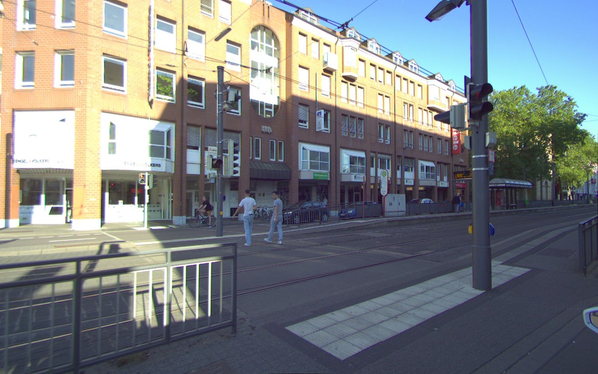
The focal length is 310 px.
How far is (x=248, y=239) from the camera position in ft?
32.2

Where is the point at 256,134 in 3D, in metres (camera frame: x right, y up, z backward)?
(-3.75, 4.36, -25.61)

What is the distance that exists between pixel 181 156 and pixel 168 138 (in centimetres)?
137

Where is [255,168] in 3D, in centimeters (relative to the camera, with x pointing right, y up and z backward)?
(-365, 158, -2441)

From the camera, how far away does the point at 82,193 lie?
17137mm

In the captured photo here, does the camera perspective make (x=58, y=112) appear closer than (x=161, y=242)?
No

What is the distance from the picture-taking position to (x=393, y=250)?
856cm

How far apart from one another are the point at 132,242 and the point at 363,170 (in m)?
25.5

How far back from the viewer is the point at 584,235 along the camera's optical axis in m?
6.44

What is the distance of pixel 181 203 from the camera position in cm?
2056

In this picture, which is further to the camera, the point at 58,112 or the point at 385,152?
the point at 385,152

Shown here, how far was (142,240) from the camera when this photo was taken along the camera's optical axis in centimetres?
1044

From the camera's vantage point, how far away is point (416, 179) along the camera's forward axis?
39571 mm

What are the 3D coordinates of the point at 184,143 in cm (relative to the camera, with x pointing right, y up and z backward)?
(-792, 298, -2073)

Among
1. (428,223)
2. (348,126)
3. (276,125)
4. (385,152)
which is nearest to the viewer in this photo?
(428,223)

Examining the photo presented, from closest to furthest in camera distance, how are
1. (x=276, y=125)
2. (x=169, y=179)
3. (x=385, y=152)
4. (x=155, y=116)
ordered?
1. (x=155, y=116)
2. (x=169, y=179)
3. (x=276, y=125)
4. (x=385, y=152)

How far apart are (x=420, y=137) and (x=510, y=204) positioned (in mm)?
12842

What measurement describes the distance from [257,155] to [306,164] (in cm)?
440

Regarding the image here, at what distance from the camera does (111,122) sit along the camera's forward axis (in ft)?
72.4

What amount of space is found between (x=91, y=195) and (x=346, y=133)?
2232 centimetres

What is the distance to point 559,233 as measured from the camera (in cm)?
996

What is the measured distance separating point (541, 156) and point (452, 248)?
5955cm

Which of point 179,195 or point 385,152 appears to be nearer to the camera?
point 179,195
